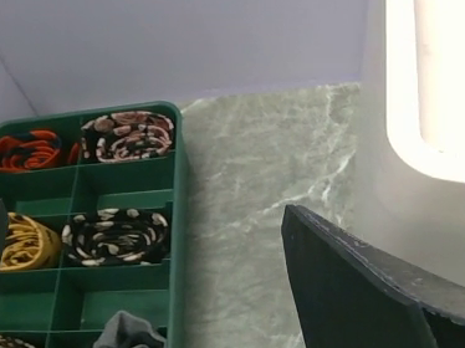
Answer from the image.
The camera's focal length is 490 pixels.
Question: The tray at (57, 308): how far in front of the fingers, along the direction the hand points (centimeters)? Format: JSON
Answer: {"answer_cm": 9.7}

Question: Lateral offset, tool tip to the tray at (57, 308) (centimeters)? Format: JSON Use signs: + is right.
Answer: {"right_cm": -9.3}

